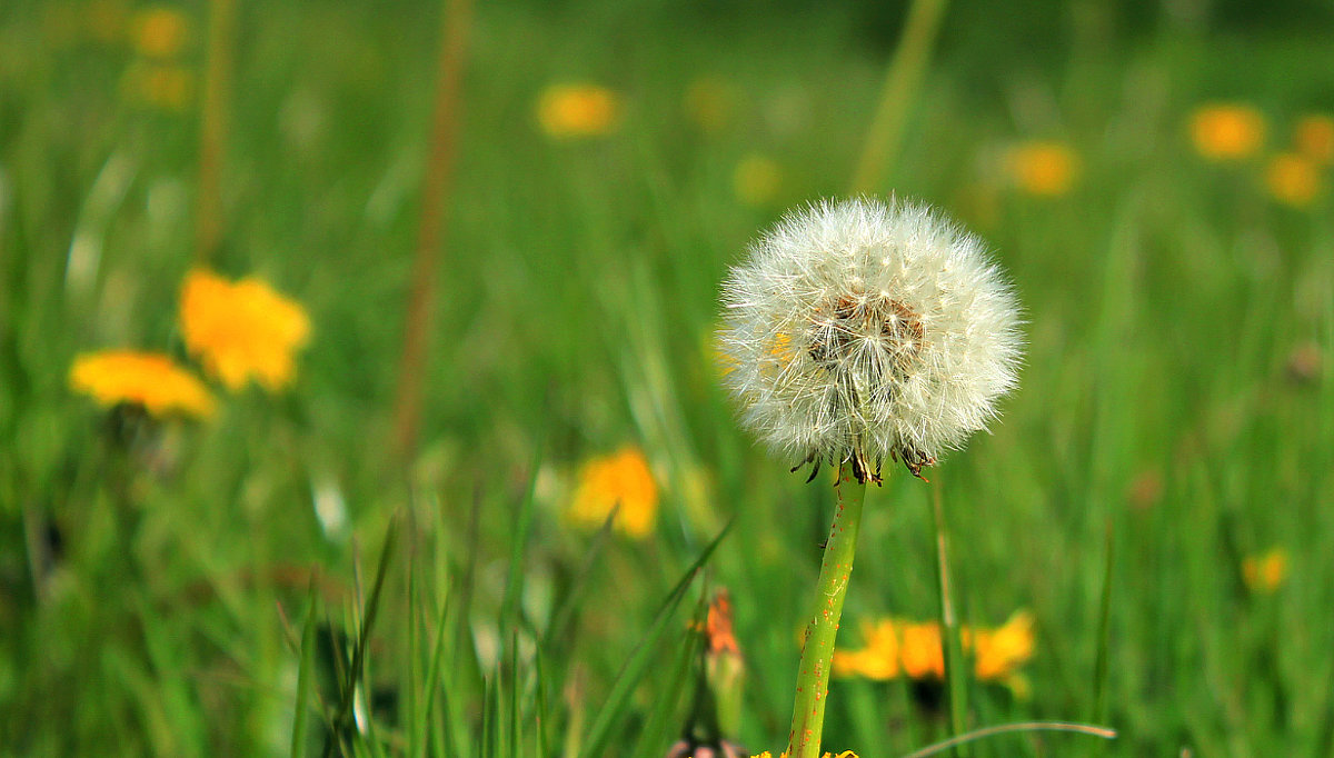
Q: Can you see whether the dandelion seed at (x=868, y=335) or the yellow dandelion flower at (x=140, y=382) is farther from the camera?
A: the yellow dandelion flower
Q: Can you see whether point (x=1282, y=584) or point (x=813, y=319) is farther from the camera?
A: point (x=1282, y=584)
Q: Can you see whether point (x=885, y=329) or point (x=1104, y=539) is farther from the camera?
A: point (x=1104, y=539)
Q: Kindly provide the distance between the yellow dandelion flower at (x=140, y=382) and the dandelion seed at (x=868, y=335).
A: approx. 10 inches
Q: If I drew a straight line from point (x=813, y=319) to point (x=1104, y=539), how long would it be?
A: approx. 7 inches
